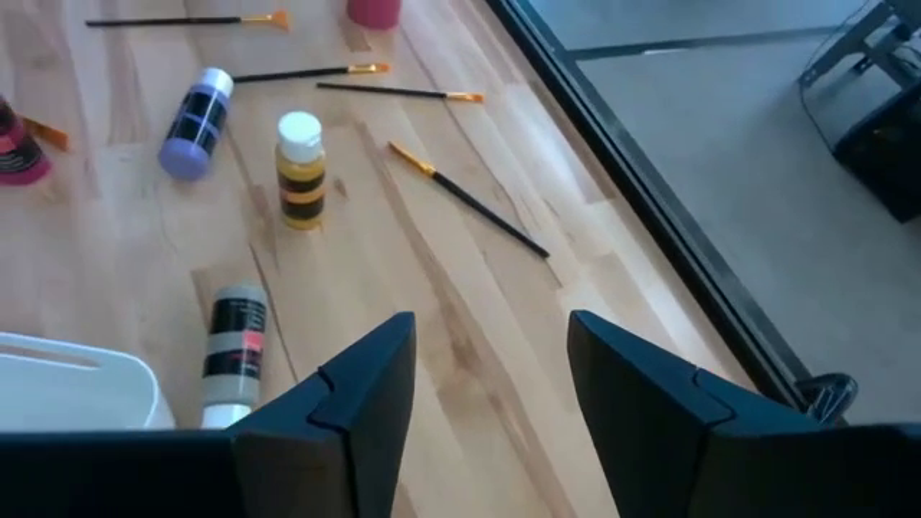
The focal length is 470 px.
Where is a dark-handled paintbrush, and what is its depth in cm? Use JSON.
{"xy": [423, 166], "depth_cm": 43.3}
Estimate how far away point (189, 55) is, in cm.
43.3
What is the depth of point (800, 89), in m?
2.426
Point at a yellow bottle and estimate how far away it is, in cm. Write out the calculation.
Location: (298, 153)
Opposite edges: (277, 171), (324, 171)
Size in the image = 324 - 277 = 47 px
Physical size: about 3.2 cm
Depth = focal length * physical size / size in the image = 470 * 3.2 / 47 = 32.0 cm
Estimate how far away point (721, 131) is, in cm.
207.3
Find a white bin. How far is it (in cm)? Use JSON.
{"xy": [75, 387], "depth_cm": 26.4}
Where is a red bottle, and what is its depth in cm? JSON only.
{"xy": [26, 157], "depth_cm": 32.3}
